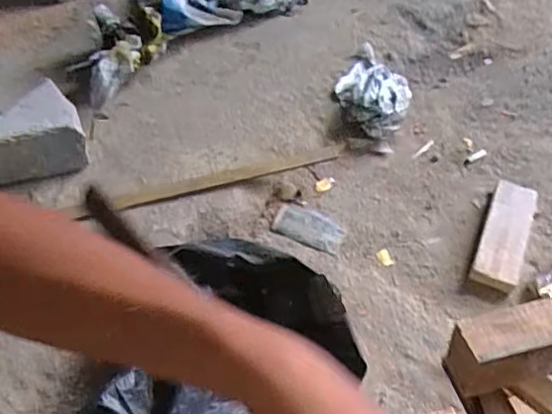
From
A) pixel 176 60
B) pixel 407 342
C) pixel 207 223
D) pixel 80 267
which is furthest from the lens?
pixel 176 60

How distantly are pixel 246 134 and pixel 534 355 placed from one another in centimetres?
48.7

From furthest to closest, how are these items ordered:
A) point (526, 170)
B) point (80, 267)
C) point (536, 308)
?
1. point (526, 170)
2. point (536, 308)
3. point (80, 267)

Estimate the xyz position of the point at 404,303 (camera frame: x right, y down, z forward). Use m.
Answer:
(0.145, 0.109, 0.638)

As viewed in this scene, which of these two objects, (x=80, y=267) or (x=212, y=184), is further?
(x=212, y=184)

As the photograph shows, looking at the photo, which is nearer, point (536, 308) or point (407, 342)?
point (536, 308)

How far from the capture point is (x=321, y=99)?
813 millimetres

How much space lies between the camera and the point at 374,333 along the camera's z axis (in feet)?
2.010

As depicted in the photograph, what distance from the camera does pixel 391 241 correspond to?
2.301 ft

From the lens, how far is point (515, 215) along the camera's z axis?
2.291ft

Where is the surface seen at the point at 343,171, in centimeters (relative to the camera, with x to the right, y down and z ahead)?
(9.1, -4.8, 76.8)

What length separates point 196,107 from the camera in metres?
0.804

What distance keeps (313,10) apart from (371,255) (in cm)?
47.8

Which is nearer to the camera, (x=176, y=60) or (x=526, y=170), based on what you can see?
(x=526, y=170)

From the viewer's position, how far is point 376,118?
78.4 centimetres

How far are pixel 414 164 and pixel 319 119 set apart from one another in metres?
0.146

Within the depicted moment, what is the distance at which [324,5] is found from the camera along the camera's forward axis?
964mm

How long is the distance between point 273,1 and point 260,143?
0.312m

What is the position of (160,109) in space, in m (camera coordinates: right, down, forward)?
(-0.164, -0.138, 0.795)

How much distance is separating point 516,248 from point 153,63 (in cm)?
56.9

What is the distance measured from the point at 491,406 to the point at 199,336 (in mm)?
225

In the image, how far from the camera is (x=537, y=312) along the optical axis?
1.240ft

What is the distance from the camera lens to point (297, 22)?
3.064 feet
